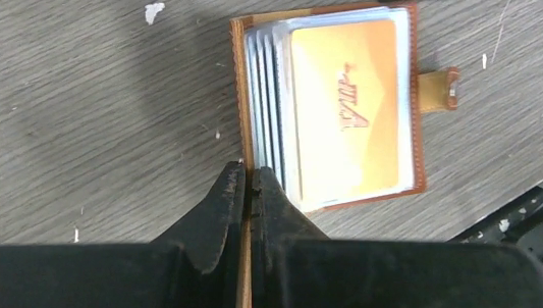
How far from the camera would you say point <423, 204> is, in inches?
That's 10.3 inches.

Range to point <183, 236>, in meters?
0.086 meters, roughly.

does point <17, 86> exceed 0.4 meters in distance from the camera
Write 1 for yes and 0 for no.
0

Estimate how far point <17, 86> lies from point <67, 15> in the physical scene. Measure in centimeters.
Roughly 3.5 centimeters.

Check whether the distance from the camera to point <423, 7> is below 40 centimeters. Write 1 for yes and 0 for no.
1

